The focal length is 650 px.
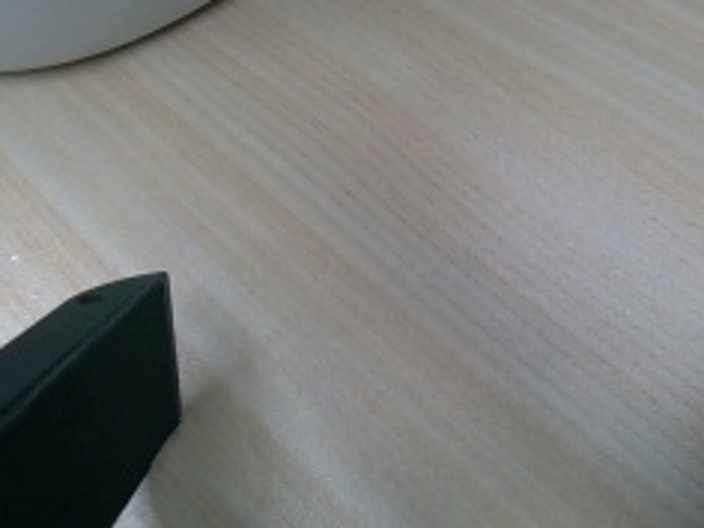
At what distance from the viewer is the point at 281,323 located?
106mm

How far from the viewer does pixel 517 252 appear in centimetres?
10.8

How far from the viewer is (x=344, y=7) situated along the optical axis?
0.136 metres

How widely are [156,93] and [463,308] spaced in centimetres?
7.3

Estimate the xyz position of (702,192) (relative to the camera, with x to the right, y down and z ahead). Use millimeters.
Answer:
(62, -13, 109)

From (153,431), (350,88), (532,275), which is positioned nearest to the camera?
(153,431)

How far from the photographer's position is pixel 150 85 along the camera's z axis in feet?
0.427

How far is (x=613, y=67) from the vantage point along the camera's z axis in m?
0.123

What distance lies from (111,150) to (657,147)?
101 mm

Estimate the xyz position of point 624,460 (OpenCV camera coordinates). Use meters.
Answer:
(0.040, 0.029, 0.092)

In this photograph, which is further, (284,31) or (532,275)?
(284,31)

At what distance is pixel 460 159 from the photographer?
0.382ft

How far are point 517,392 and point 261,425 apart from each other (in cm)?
3.9

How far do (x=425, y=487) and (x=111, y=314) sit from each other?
0.162ft

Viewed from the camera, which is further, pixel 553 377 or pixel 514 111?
pixel 514 111

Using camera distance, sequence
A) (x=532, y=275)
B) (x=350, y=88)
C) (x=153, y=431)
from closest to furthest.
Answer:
(x=153, y=431) < (x=532, y=275) < (x=350, y=88)

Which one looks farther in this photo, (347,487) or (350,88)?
(350,88)

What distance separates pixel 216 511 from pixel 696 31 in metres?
0.126

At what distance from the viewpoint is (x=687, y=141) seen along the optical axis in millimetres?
114

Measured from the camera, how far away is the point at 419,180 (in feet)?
0.379

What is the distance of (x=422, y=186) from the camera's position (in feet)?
0.376

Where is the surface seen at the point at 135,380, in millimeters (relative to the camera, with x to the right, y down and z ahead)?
(-24, 13, 76)

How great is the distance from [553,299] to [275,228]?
0.048 meters
